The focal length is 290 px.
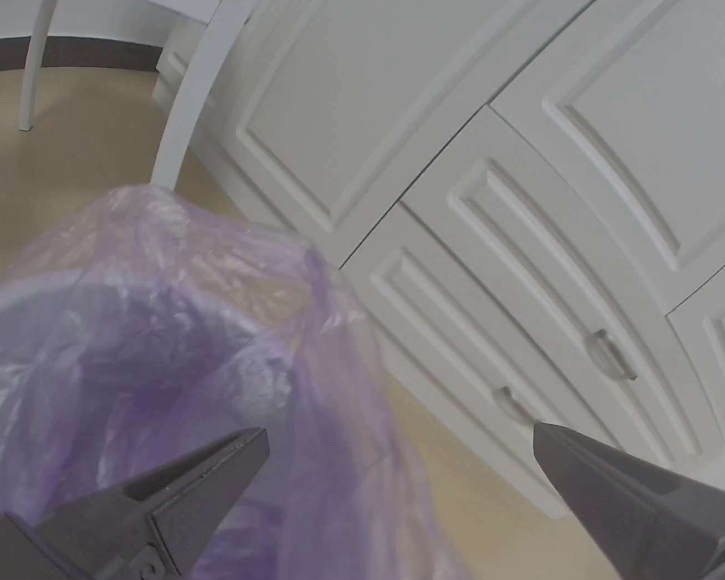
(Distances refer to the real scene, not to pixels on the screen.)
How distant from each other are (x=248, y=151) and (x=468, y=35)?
43.4cm

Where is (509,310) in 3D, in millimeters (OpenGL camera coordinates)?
(217, -30, -388)

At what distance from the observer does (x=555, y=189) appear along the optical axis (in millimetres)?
305

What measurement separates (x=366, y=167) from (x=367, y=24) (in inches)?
9.05

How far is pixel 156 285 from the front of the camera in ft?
0.431

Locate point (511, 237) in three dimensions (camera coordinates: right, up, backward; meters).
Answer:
(0.202, 0.071, -0.354)

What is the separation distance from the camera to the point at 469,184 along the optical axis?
35.7 centimetres

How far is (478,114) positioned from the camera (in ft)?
1.047

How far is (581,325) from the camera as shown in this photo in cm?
34.1

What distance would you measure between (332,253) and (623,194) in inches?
17.92

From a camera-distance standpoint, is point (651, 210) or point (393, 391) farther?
point (393, 391)

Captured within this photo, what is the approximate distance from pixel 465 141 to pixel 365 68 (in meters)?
0.192

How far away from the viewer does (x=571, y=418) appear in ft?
1.297

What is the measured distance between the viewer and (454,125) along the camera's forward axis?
341 mm

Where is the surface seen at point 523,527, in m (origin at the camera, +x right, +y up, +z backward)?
(0.334, -0.523, -0.452)

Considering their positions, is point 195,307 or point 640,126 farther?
point 640,126

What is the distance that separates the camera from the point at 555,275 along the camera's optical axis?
33.9 centimetres

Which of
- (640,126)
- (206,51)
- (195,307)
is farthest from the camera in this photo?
(640,126)

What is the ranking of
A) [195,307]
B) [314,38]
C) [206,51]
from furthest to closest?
[314,38] > [206,51] > [195,307]

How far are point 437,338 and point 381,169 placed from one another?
0.289 metres

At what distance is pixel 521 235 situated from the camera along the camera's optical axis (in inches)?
13.61

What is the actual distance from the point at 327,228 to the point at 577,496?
483 millimetres

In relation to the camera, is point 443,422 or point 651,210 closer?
point 651,210
